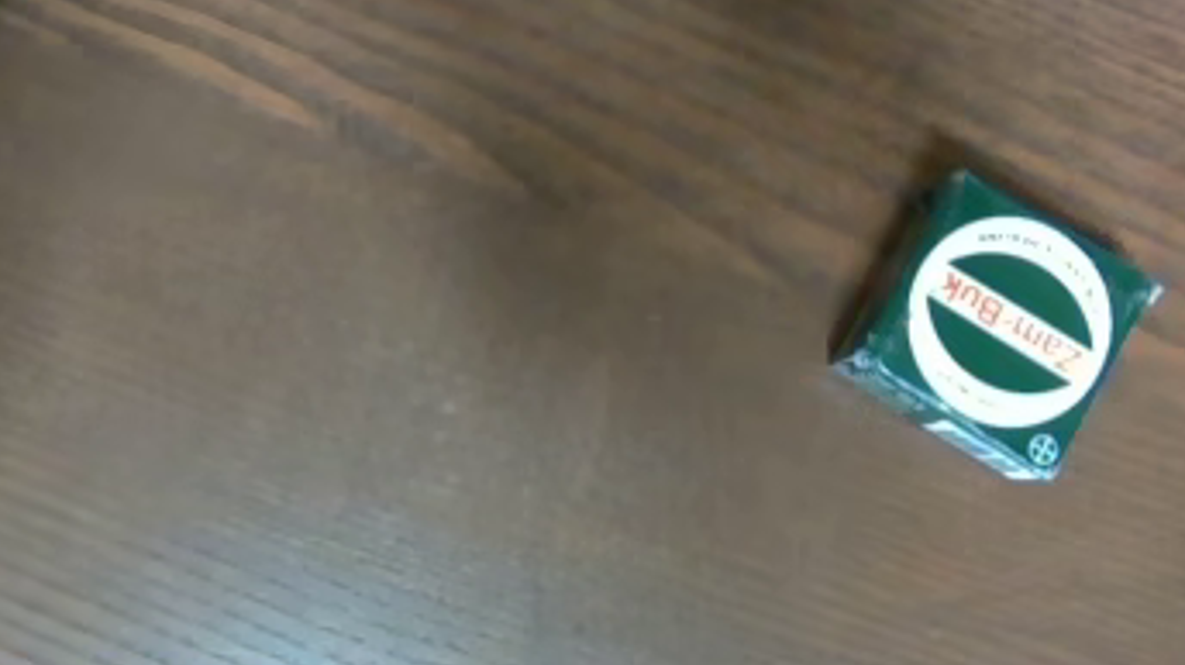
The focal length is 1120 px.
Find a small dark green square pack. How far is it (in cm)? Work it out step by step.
Location: (986, 339)
Edge pixels: (937, 433), (1057, 224)
Size in pixels = √((1057 − 937)² + (433 − 224)²) = 241 px
True size ≈ 6.5 cm
Depth = focal length × true size ÷ size in pixels = 1120 × 6.5 ÷ 241 = 30.2 cm
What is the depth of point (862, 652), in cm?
31.6
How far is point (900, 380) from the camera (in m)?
0.30
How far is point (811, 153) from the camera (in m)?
0.33
